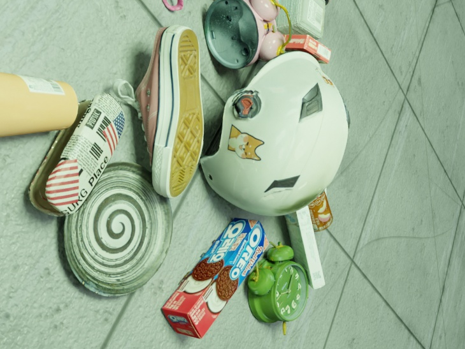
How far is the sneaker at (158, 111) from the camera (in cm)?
82.1
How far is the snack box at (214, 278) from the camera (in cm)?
91.8
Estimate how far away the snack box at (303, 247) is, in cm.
108.2
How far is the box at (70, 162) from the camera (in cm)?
71.3
